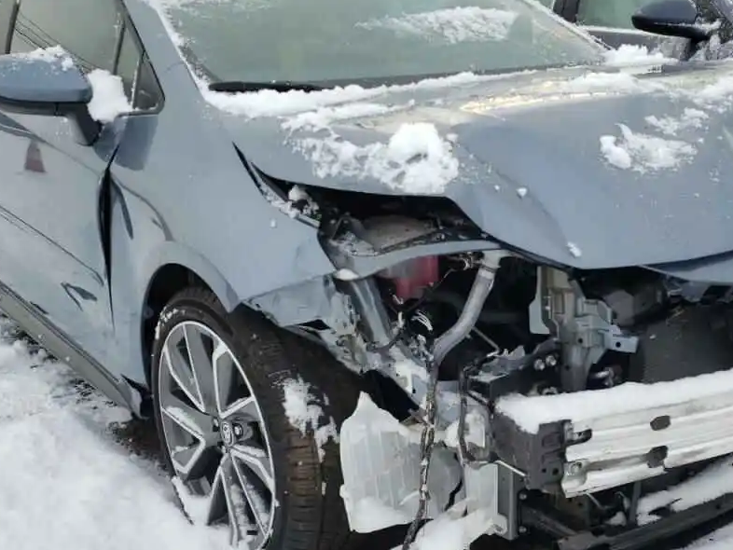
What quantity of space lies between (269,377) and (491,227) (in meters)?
0.73

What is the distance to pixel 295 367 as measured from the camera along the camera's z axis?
2.38 meters

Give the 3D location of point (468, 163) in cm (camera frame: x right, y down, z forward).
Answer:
(22, -24, 207)

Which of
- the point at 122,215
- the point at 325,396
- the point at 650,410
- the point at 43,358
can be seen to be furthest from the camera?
the point at 43,358

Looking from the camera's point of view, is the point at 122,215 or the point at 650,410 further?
the point at 122,215

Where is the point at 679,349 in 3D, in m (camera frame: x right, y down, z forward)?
(0.73, 0.17, 2.20)

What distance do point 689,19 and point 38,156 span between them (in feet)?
9.68

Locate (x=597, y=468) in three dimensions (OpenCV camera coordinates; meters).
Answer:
(0.48, 0.40, 1.95)

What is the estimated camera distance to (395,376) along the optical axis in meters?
2.19

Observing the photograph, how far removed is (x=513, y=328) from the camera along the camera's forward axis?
7.43 feet

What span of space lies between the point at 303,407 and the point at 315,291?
0.34 meters

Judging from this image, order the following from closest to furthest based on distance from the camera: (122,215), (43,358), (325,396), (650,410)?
(650,410) < (325,396) < (122,215) < (43,358)

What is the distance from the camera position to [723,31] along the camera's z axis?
4906mm

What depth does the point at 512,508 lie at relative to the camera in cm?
215

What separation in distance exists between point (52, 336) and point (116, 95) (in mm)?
1119

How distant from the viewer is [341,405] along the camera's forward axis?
237 cm

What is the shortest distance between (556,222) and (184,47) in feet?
4.28

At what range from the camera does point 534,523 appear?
2.17 m

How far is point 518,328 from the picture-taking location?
226 cm

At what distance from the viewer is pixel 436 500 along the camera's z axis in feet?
7.24

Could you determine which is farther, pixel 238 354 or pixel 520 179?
pixel 238 354

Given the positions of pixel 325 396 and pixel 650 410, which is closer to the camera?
pixel 650 410

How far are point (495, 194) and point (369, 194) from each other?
12.7 inches
